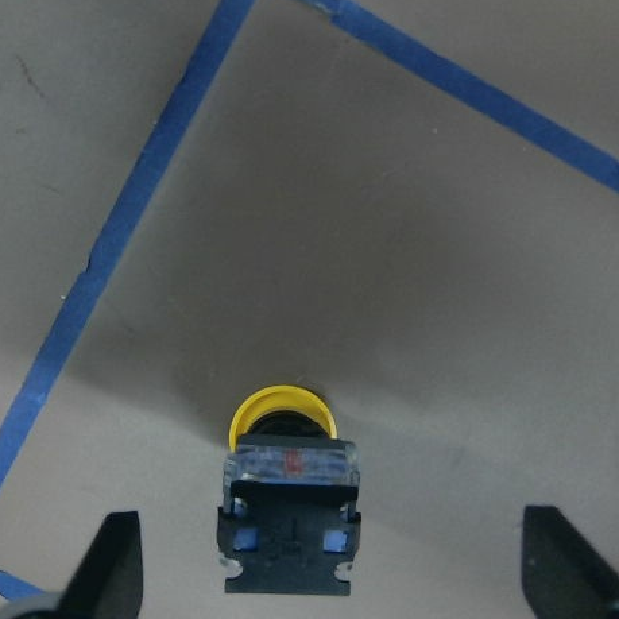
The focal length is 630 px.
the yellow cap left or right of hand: left
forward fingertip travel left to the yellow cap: 2.7 in
